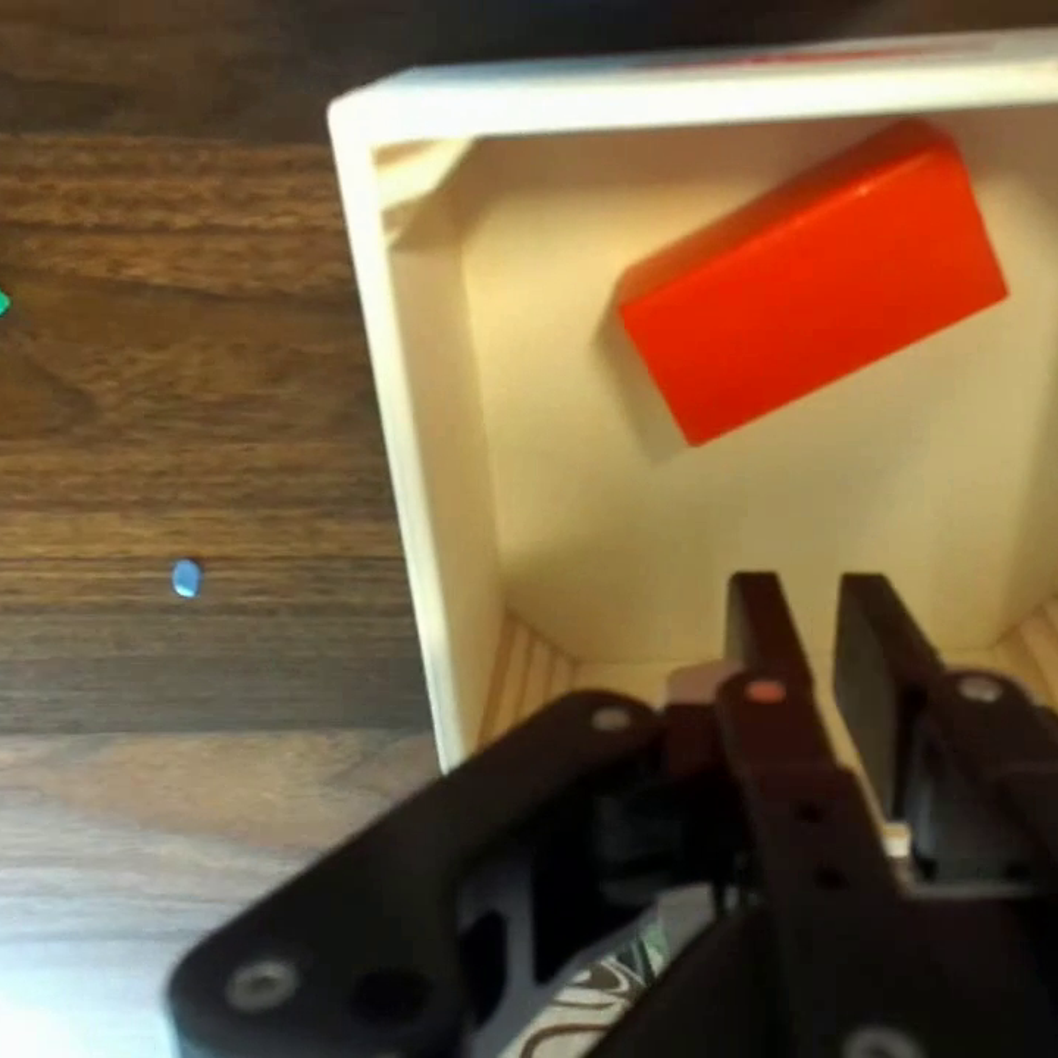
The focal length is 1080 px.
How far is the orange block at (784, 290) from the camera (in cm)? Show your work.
Actual size ≈ 5.9 cm
Opposite edges: (644, 359), (975, 199)
Size in the image = sqrt((975 - 644)^2 + (359 - 199)^2) = 368 px
Depth = focal length * actual size / size in the image = 1080 * 5.9 / 368 = 17.3 cm
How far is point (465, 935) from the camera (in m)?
0.095
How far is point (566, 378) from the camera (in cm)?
21.8
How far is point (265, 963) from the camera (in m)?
0.085
